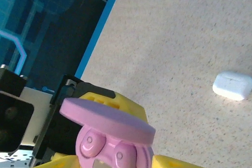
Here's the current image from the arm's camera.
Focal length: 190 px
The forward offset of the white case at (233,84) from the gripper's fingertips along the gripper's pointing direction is 23 cm.
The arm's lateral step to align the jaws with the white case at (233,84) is 20 cm right.
